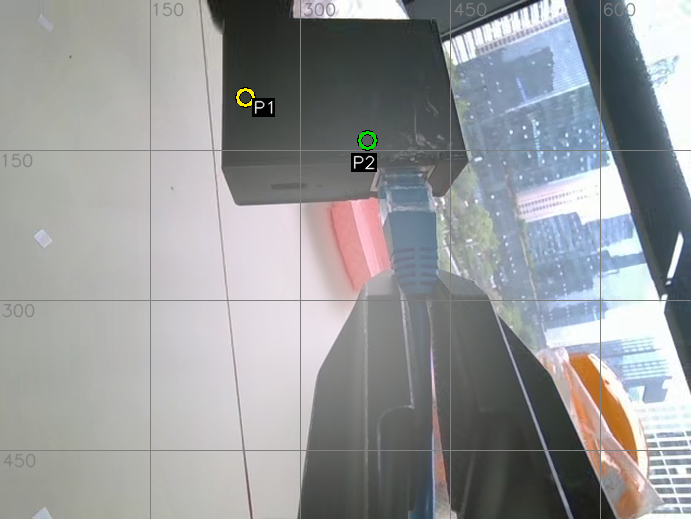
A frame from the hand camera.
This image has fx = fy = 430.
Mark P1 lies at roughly 99 millimetres from the camera.
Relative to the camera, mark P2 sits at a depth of 97 millimetres.
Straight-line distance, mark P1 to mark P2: 30 millimetres.
